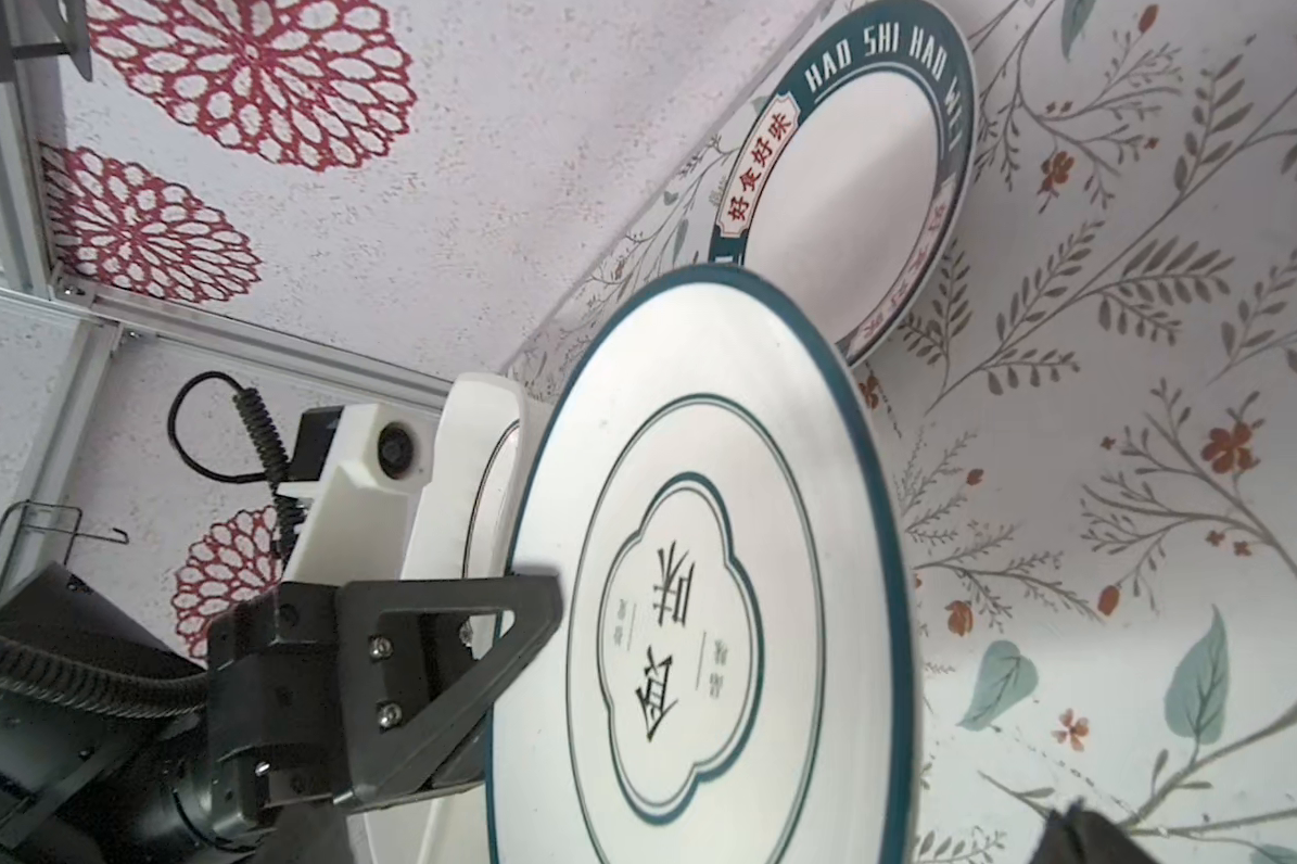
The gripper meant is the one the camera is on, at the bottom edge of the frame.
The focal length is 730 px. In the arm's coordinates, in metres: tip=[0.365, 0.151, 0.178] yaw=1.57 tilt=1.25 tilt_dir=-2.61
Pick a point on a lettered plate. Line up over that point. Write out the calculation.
Lettered plate: at (704, 729)
Where the gripper would land: (848, 851)
Offset right in the image: about -0.053 m
Offset up in the image: about 0.022 m
Image right, in the arm's axes = (cos(yaw), sin(yaw)) = (cos(1.57), sin(1.57)) = (0.001, 1.000)
Image up, in the arm's axes = (-sin(yaw), cos(yaw)) = (-1.000, 0.001)
Move = offset right * image right + offset up * image up = -0.053 * (0.001, 1.000) + 0.022 * (-1.000, 0.001) = (-0.022, -0.053) m
New position = tip + move = (0.365, 0.151) + (-0.022, -0.053) = (0.343, 0.098) m
Length of the move = sqrt((-0.022)^2 + (-0.053)^2) = 0.057 m
Lined up before the move (within 0.02 m)? 0.057 >= 0.02, so no
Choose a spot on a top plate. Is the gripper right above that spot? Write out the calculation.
Top plate: at (849, 177)
Where the gripper would land: (848, 851)
Offset right in the image: about -0.083 m
Offset up in the image: about 0.267 m
Image right, in the arm's axes = (cos(yaw), sin(yaw)) = (cos(1.57), sin(1.57)) = (0.001, 1.000)
Image up, in the arm's axes = (-sin(yaw), cos(yaw)) = (-1.000, 0.001)
Move = offset right * image right + offset up * image up = -0.083 * (0.001, 1.000) + 0.267 * (-1.000, 0.001) = (-0.267, -0.083) m
New position = tip + move = (0.365, 0.151) + (-0.267, -0.083) = (0.098, 0.068) m
Length of the move = sqrt((-0.267)^2 + (-0.083)^2) = 0.280 m
Lined up (within 0.02 m)? 0.280 >= 0.02, so no
